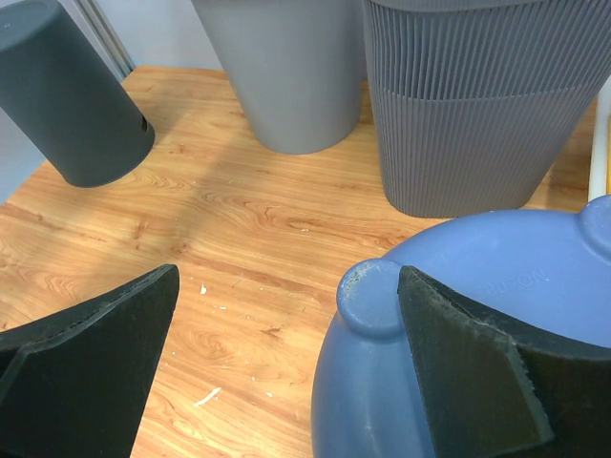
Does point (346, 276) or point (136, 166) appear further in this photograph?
point (136, 166)

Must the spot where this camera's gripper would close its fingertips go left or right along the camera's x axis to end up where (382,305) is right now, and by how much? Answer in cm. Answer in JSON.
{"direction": "right", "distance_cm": 3.9}

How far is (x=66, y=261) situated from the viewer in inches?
22.40

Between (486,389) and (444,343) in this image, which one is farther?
(444,343)

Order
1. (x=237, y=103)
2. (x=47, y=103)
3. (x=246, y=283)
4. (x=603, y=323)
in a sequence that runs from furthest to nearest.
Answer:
(x=237, y=103) → (x=47, y=103) → (x=246, y=283) → (x=603, y=323)

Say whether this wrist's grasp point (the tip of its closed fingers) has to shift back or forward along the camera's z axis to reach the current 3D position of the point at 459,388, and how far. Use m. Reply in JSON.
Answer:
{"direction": "back", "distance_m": 0.056}

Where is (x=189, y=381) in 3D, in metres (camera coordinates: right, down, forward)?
(-0.131, 0.179, 0.428)

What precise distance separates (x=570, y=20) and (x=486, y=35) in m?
0.056

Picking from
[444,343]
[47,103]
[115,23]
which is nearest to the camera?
[444,343]

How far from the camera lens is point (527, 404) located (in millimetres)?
65

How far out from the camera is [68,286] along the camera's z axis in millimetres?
540

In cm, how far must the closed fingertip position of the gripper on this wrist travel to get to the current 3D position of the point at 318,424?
6.5

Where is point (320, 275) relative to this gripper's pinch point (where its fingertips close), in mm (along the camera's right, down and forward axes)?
(29, 43, 328)

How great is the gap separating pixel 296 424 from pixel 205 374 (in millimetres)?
120

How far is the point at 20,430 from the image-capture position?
6.9 cm

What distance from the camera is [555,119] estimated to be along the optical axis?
1.122 ft

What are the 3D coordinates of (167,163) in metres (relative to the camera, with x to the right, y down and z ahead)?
(-0.240, -0.112, 0.658)

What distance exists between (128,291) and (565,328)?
0.158 m

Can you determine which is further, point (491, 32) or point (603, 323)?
point (491, 32)

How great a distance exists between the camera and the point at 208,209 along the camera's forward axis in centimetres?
57.7

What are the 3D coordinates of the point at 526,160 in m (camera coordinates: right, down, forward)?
(0.238, -0.070, 0.391)

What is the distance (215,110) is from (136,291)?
0.671 m

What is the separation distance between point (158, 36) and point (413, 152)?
2.252ft

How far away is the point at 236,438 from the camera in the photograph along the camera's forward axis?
1.258 feet

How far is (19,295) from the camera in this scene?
0.547m

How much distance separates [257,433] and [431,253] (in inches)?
12.28

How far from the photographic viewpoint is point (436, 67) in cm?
30.3
